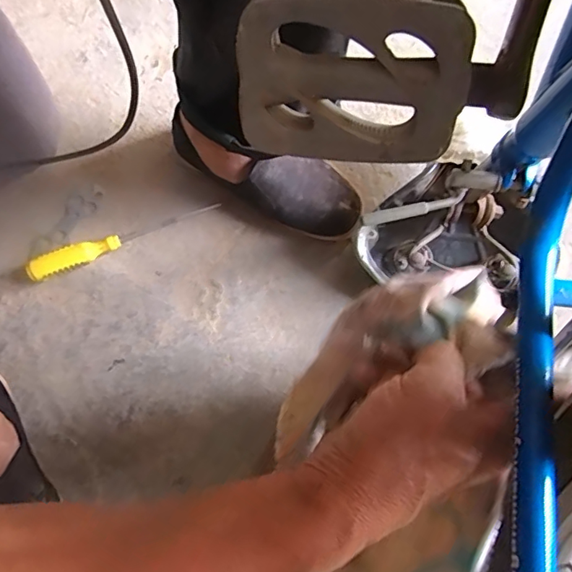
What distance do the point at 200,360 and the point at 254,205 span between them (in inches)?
7.69

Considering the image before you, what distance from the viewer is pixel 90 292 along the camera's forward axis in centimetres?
59.4

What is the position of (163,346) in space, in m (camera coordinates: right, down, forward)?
(-0.143, 0.070, 0.575)

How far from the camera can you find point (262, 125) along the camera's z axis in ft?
0.74

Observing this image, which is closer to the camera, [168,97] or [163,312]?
[163,312]

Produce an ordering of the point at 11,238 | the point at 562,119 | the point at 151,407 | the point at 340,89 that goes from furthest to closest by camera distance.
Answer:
the point at 11,238 > the point at 151,407 > the point at 562,119 > the point at 340,89

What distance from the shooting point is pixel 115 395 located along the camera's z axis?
558mm

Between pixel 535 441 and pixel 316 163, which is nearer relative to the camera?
pixel 535 441

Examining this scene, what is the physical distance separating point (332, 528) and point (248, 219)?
459 mm

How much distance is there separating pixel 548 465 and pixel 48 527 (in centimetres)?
20.9

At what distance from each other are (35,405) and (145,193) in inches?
11.13

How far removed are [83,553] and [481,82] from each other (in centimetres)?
24.9

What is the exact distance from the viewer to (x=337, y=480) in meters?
0.22

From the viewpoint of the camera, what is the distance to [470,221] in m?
0.52

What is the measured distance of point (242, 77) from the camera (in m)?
0.21

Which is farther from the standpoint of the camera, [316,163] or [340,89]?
[316,163]

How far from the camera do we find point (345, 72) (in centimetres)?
21.4

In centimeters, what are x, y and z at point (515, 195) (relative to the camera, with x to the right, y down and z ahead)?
(23.6, -9.3, 50.6)

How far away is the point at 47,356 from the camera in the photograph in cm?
57.1

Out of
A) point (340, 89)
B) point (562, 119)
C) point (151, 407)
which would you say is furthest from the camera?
point (151, 407)

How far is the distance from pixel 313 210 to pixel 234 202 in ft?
0.36

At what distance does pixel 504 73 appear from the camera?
8.15 inches

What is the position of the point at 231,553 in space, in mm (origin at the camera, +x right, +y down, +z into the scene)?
(-22, 105, 194)
